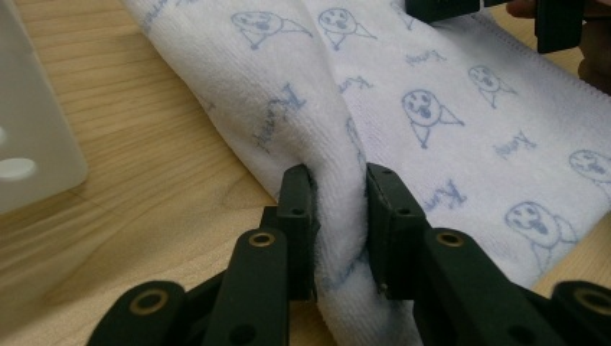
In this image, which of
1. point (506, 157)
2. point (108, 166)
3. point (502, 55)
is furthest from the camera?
point (502, 55)

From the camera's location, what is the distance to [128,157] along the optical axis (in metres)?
0.114

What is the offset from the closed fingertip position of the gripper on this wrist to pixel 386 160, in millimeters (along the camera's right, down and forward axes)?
(23, -12, 11)

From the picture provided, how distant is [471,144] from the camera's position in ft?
0.512

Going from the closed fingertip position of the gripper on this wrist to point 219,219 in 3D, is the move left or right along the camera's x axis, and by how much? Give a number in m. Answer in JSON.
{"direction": "left", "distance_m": 0.040}

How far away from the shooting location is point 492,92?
0.172m

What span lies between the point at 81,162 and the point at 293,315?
8.0 centimetres

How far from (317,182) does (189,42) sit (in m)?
0.060

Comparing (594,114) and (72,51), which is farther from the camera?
(594,114)

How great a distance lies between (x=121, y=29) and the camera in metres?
0.146

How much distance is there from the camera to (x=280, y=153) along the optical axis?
0.099 metres

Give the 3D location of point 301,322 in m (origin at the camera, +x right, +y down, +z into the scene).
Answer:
(-0.001, 0.040, 0.084)

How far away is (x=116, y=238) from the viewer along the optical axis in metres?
0.099

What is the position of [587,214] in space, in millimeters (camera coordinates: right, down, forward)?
(133, 19, 147)

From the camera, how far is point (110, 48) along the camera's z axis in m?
0.138

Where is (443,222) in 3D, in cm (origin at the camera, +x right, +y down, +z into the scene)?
(5.3, 1.9, 12.1)

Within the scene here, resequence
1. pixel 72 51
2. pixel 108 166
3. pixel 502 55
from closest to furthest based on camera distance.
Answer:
pixel 108 166, pixel 72 51, pixel 502 55

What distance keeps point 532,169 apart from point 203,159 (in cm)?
16.0

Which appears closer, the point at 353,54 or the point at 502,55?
the point at 353,54

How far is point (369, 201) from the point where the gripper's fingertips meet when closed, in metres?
0.024

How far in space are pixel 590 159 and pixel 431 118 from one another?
0.302ft

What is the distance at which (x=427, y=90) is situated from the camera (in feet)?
0.532

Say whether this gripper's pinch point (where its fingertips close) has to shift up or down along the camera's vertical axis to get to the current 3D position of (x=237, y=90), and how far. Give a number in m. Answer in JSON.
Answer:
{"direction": "up", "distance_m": 0.032}

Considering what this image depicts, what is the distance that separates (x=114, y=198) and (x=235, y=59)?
62mm

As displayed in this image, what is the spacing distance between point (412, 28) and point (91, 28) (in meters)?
0.161

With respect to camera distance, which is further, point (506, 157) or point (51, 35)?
point (506, 157)

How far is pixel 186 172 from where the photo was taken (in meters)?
0.117
